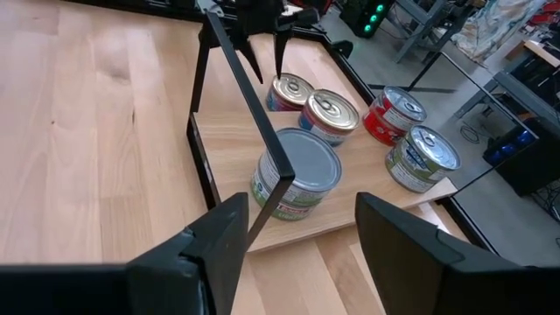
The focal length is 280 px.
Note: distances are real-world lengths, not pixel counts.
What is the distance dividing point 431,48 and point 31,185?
4.123m

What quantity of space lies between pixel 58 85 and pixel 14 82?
4.3cm

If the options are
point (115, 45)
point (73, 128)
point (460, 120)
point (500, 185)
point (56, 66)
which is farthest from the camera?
point (460, 120)

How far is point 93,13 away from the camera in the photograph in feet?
1.657

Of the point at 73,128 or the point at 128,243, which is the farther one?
the point at 73,128

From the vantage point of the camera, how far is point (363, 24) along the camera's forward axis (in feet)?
11.141

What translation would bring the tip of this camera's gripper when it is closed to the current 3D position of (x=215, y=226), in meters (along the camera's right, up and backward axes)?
(-0.027, 0.000, 0.034)

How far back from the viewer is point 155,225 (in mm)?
307

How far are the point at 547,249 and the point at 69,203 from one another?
274.9 cm

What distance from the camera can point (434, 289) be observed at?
0.222 ft

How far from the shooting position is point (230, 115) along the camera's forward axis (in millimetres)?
395

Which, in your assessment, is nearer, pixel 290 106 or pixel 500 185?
pixel 290 106

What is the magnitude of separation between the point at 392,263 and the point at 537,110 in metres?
2.956

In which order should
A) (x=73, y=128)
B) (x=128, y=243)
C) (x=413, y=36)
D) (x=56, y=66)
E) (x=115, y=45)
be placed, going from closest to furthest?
(x=128, y=243) → (x=73, y=128) → (x=56, y=66) → (x=115, y=45) → (x=413, y=36)

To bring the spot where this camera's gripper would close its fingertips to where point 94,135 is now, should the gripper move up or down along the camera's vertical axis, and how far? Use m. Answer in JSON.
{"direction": "up", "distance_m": 0.044}

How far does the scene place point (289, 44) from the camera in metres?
0.704

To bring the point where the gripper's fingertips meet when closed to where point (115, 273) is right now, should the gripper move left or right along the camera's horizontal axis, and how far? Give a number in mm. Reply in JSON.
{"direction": "left", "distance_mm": 31}

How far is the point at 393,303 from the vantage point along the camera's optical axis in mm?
88

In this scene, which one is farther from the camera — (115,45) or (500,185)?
(500,185)

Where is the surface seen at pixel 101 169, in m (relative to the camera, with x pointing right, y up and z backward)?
(-0.205, -0.015, -0.324)

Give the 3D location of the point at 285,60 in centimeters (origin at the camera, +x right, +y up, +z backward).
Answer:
(1.4, 21.5, -64.2)

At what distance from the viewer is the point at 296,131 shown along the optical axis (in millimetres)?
323

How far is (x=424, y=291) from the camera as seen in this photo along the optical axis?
7.2 centimetres

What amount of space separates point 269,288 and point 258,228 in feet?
0.370

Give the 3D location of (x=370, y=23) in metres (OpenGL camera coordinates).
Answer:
(1.080, 1.573, -3.355)

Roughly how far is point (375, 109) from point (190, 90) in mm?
310

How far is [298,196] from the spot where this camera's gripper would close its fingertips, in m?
0.178
